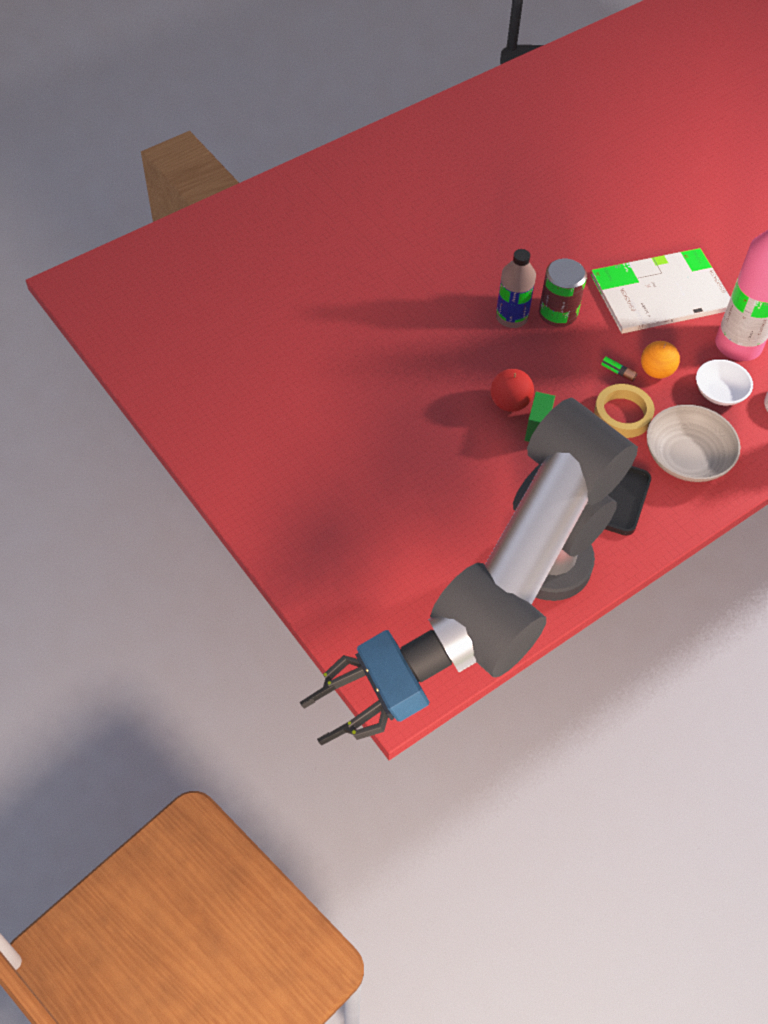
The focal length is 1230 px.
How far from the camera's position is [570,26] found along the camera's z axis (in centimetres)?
408.2

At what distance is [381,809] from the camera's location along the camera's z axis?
8.416 feet

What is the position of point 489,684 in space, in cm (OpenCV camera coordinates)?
(16.2, 26.4, 187.8)

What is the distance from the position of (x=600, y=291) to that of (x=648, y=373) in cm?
22.8

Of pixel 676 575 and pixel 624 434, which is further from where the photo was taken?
pixel 676 575

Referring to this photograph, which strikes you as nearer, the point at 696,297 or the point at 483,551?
the point at 483,551

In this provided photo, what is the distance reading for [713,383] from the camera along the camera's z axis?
7.280ft

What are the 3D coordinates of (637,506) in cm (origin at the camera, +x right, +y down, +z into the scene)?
(42.7, -0.9, 206.5)

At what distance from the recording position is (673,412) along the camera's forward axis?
84.40 inches

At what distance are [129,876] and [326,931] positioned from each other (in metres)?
0.337

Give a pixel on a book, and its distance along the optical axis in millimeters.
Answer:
(661, 290), 2332 millimeters

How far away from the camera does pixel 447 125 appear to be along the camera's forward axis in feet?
8.538

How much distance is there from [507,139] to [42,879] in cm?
179.7

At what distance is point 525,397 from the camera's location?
2.130 metres

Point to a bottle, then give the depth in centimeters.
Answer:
[516, 290], 220.5 centimeters

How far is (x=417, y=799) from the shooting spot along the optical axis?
257.9 centimetres

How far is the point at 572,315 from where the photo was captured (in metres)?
2.269

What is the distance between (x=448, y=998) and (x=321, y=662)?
0.874 metres

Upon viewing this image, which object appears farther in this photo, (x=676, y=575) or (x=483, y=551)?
(x=676, y=575)
